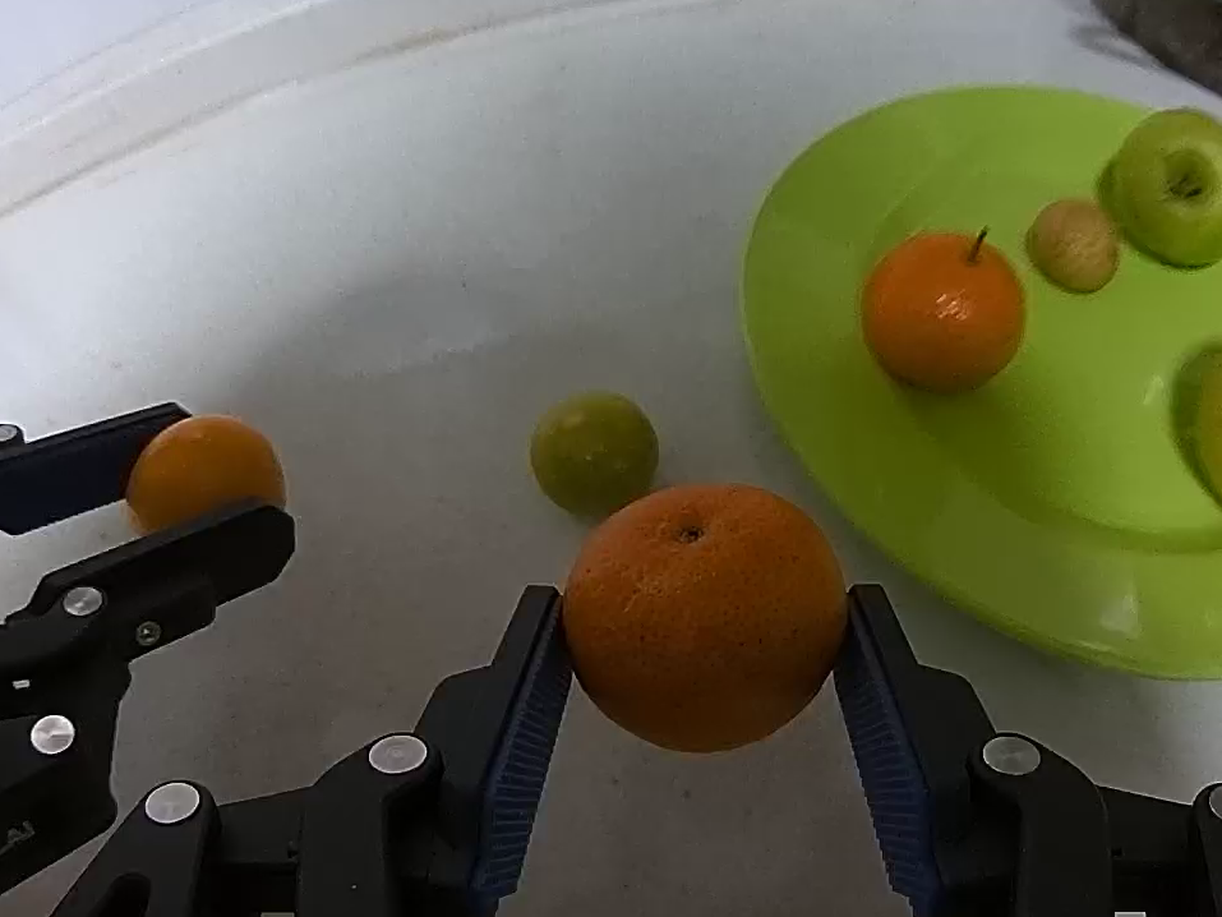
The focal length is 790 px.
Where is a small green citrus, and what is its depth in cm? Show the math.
Position in the image: (593, 451)
Endpoints: (538, 486), (650, 419)
Apparent size = √((650 - 538)² + (486 - 419)²) = 131 px
Physical size ≈ 3.0 cm
Depth = focal length × physical size / apparent size = 790 × 3.0 / 131 = 18.1 cm
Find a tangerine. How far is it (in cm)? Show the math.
Position in the image: (944, 310)
Endpoints: (943, 233), (943, 394)
Apparent size = 394 - 233 = 161 px
Physical size ≈ 3.8 cm
Depth = focal length × physical size / apparent size = 790 × 3.8 / 161 = 18.6 cm
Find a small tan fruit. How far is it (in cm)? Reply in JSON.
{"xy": [1071, 244], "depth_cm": 20.3}
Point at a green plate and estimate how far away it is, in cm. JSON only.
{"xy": [1088, 602], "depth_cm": 14.5}
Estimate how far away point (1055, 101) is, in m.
0.26
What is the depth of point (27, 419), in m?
0.22
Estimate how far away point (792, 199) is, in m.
0.23
